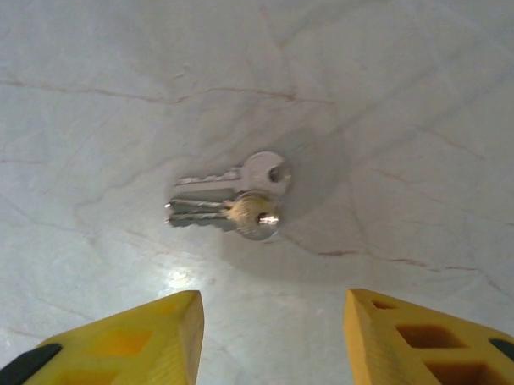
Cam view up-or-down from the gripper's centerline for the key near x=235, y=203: Up
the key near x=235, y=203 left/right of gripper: Left
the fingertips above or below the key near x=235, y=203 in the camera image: Below
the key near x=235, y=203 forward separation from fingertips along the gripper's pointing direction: 30 mm
